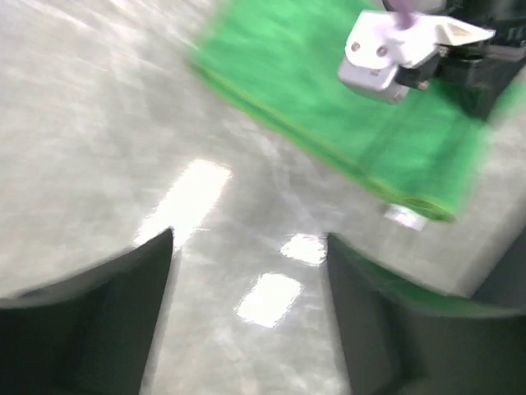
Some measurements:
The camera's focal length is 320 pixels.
The horizontal offset in the image from the tool tip to the small white tag @ (407, 216) is 14.9 cm to the right.
Looking down the gripper's axis, the fingertips are behind the small white tag @ (407, 216) by 11.1 cm.
